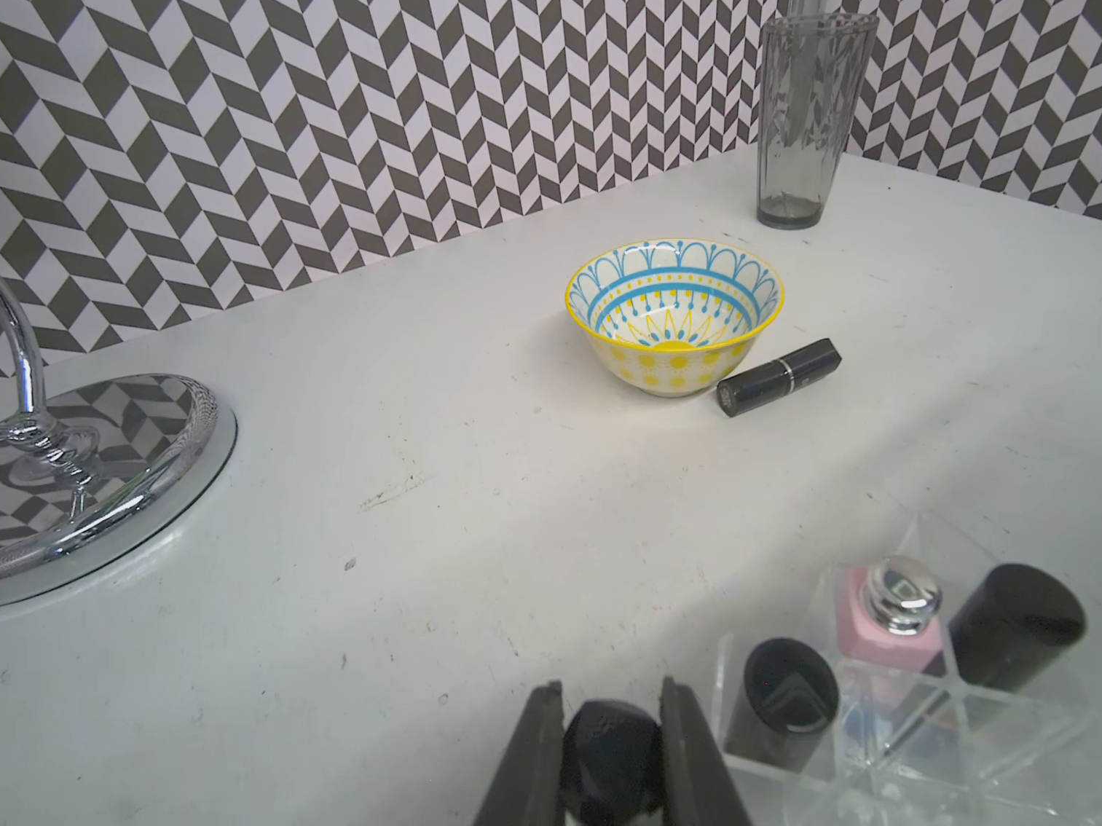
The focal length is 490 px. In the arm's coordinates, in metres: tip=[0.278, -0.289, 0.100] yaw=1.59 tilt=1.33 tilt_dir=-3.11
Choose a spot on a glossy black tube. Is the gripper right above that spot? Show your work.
Glossy black tube: pixel (612, 755)
Where the gripper would land: (616, 823)
Error right in the picture ~ 0.003 m
Error up in the picture ~ -0.014 m, after correcting for the viewing angle (in raw pixels, the point is above the landing spot)
Picture right, in the arm's axes = (cos(yaw), sin(yaw)) = (cos(1.59), sin(1.59)) = (-0.019, 1.000)
Picture up, in the arm's axes = (-sin(yaw), cos(yaw)) = (-1.000, -0.019)
Move = error right * picture right + error up * picture up = 0.003 * (-0.019, 1.000) + (-0.014) * (-1.000, -0.019) = (0.014, 0.003) m
New position = tip + move = (0.278, -0.289) + (0.014, 0.003) = (0.292, -0.286) m
Distance to move = sqrt(0.014**2 + 0.003**2) = 0.014 m
Lined up (within 0.02 m)? 0.014 < 0.02, so yes
